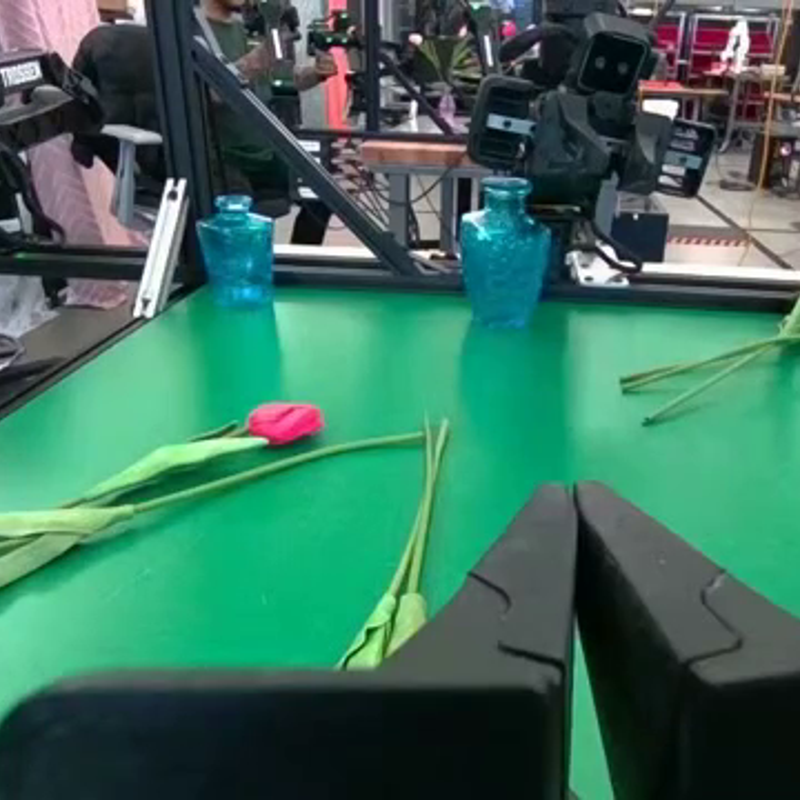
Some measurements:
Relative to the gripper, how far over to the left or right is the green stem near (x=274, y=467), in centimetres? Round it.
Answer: 14 cm to the left.
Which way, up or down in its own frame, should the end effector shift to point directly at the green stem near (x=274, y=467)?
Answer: For pointing at the green stem near (x=274, y=467), the required vertical shift in the gripper frame is down.
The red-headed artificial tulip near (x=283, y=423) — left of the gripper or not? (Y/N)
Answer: Y
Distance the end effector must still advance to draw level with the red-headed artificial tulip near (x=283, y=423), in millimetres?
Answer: Something like 312 mm.
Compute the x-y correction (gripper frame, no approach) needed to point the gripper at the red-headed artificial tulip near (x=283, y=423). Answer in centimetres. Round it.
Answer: Move the gripper 14 cm to the left and 12 cm down.
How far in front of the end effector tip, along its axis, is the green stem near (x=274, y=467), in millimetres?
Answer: 286 mm forward.
